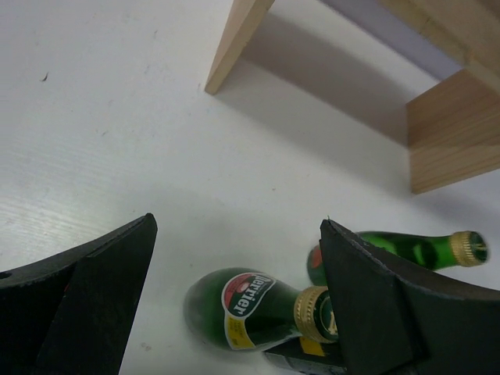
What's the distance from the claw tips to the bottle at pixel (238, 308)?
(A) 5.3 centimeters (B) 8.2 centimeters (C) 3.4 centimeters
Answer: (B) 8.2 centimeters
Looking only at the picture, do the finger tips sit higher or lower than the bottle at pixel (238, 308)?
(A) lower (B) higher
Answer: (B) higher
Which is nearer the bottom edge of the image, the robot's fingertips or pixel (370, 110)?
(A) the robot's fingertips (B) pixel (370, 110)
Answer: (A) the robot's fingertips
